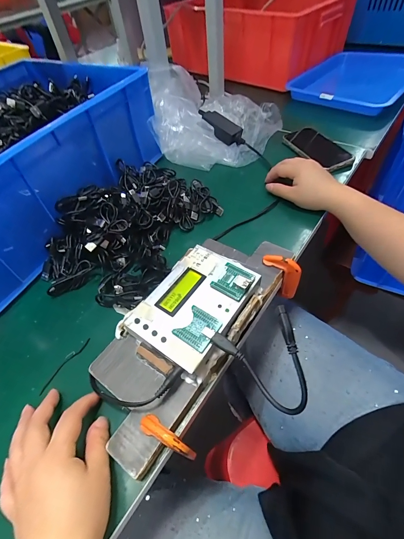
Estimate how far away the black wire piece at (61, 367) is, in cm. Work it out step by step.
Edges: (90, 338), (39, 392)
Physical size ≈ 8.9 cm
Size in the image = √((90 − 39)² + (392 − 338)²) = 74 px
Focal length ≈ 280 px
Depth = focal length × physical size / size in the image = 280 × 8.9 / 74 = 33.7 cm
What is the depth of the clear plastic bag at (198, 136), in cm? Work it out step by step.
Edges: (148, 74), (282, 127)
Physical size ≈ 30.5 cm
Size in the image = √((282 − 148)² + (127 − 74)²) = 144 px
Depth = focal length × physical size / size in the image = 280 × 30.5 / 144 = 59.3 cm
